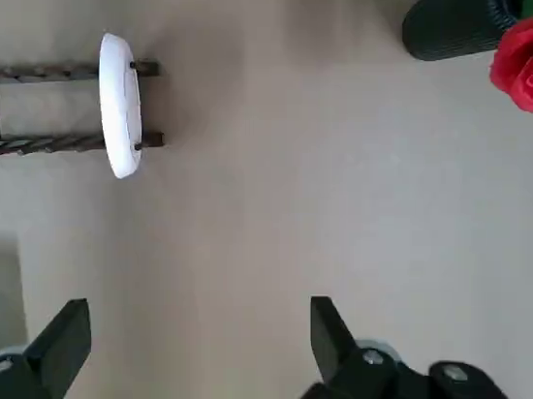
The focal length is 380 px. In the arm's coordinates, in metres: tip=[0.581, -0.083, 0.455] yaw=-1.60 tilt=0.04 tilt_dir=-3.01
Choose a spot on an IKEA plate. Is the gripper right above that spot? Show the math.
IKEA plate: at (120, 119)
Going straight down, the gripper lands at: (217, 157)
Offset right in the image ≈ -0.104 m
Offset up in the image ≈ 0.067 m
Image right, in the arm's axes = (cos(yaw), sin(yaw)) = (cos(-1.60), sin(-1.60)) = (-0.029, -1.000)
Image up, in the arm's axes = (-sin(yaw), cos(yaw)) = (1.000, -0.029)
Move = offset right × image right + offset up × image up = -0.104 × (-0.029, -1.000) + 0.067 × (1.000, -0.029) = (0.070, 0.102) m
Goal = tip + move = (0.581, -0.083) + (0.070, 0.102) = (0.651, 0.019) m
Distance to move = √(0.070² + 0.102²) = 0.124 m
Lined up (within 0.02 m)? 0.124 ≥ 0.02, so no
